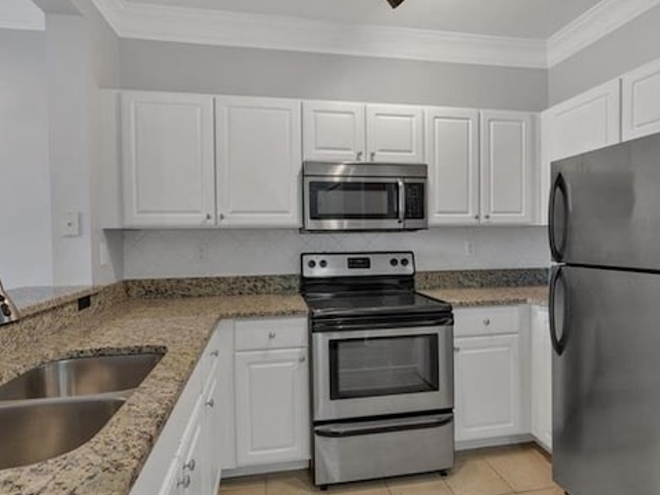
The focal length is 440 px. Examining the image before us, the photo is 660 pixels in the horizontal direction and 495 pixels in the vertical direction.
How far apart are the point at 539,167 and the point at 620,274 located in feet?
4.18

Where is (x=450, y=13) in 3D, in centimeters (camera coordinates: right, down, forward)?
(71, -139, 256)

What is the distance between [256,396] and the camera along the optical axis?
2208 millimetres

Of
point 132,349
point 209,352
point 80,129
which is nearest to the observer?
point 132,349

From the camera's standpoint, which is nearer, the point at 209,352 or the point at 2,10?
the point at 209,352

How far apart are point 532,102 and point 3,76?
11.0 ft

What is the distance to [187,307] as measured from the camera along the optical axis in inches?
90.7

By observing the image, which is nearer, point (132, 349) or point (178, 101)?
point (132, 349)

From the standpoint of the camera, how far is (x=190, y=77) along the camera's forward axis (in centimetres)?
269

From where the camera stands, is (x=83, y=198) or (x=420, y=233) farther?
(x=420, y=233)

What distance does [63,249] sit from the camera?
215 centimetres

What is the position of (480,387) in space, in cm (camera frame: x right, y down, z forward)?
(83, 77, 239)

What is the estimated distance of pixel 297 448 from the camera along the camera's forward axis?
224 centimetres

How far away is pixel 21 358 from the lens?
52.7 inches

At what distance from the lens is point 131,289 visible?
8.66 feet

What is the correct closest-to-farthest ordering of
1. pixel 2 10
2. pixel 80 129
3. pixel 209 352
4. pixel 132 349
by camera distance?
pixel 132 349, pixel 209 352, pixel 80 129, pixel 2 10

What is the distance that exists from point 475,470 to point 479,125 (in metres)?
1.99

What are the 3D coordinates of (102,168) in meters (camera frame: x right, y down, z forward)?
(-1.17, -0.41, 2.28)

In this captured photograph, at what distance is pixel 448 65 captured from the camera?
9.65ft

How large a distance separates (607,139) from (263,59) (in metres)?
2.02

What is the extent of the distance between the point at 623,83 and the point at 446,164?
96 cm

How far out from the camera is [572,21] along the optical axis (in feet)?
8.74

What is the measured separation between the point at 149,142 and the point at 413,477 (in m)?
2.26
